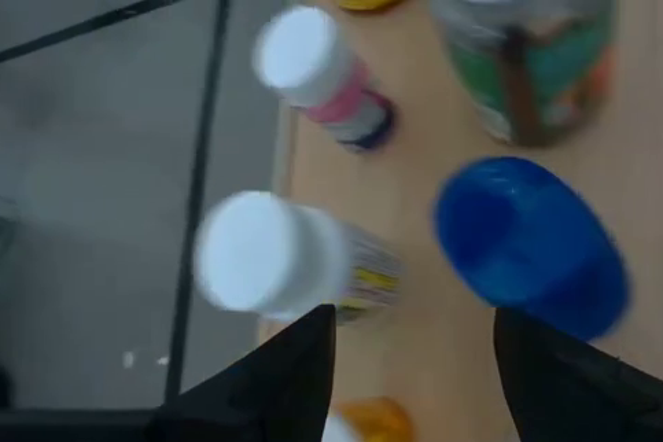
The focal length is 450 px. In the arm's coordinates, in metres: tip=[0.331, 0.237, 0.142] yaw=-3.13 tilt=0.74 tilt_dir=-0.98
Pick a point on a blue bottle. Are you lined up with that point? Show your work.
Blue bottle: pixel (531, 264)
Spot straight below the gripper: (514, 346)
Offset right in the image ≈ 0.024 m
Offset up in the image ≈ 0.017 m
Image right, in the arm's axes = (cos(yaw), sin(yaw)) = (cos(-3.13), sin(-3.13)) = (-1.000, -0.012)
Image up, in the arm's axes = (-sin(yaw), cos(yaw)) = (0.012, -1.000)
Move = offset right × image right + offset up × image up = 0.024 × (-1.000, -0.012) + 0.017 × (0.012, -1.000) = (-0.024, -0.017) m
Target = tip + move = (0.331, 0.237) + (-0.024, -0.017) = (0.307, 0.220) m
Distance to move = √((-0.024)² + (-0.017)²) = 0.029 m
Lined up (within 0.02 m)? 0.029 ≥ 0.02, so no
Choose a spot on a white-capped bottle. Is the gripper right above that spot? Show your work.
White-capped bottle: pixel (272, 258)
Spot straight below the gripper: (514, 346)
Offset right in the image ≈ -0.060 m
Offset up in the image ≈ 0.027 m
Image right, in the arm's axes = (cos(yaw), sin(yaw)) = (cos(-3.13), sin(-3.13)) = (-1.000, -0.012)
Image up, in the arm's axes = (-sin(yaw), cos(yaw)) = (0.012, -1.000)
Move = offset right × image right + offset up × image up = -0.060 × (-1.000, -0.012) + 0.027 × (0.012, -1.000) = (0.060, -0.026) m
Target = tip + move = (0.331, 0.237) + (0.060, -0.026) = (0.391, 0.211) m
Distance to move = √(0.060² + (-0.026)²) = 0.065 m
Lined up (within 0.02 m)? 0.065 ≥ 0.02, so no
